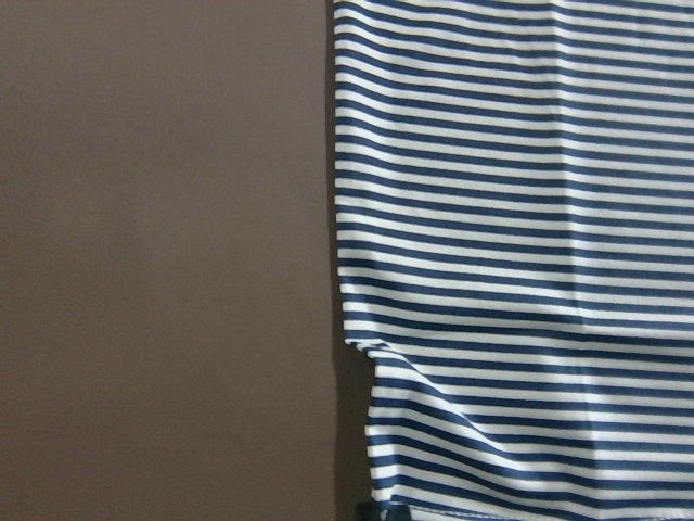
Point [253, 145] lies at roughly 7 in from the camera.
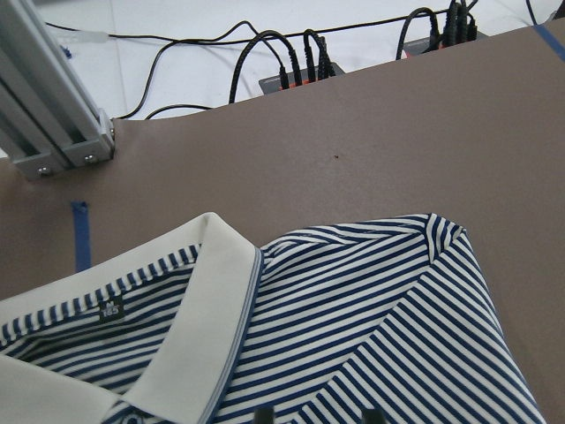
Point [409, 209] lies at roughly 11 in from the camera.
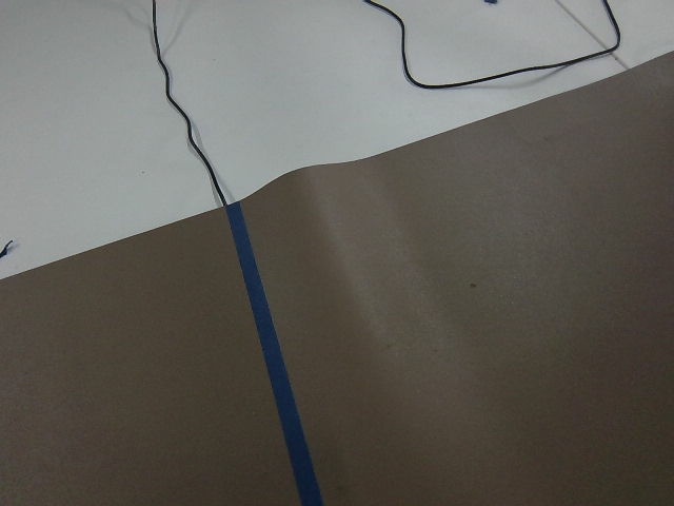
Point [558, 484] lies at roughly 9 in from the camera.
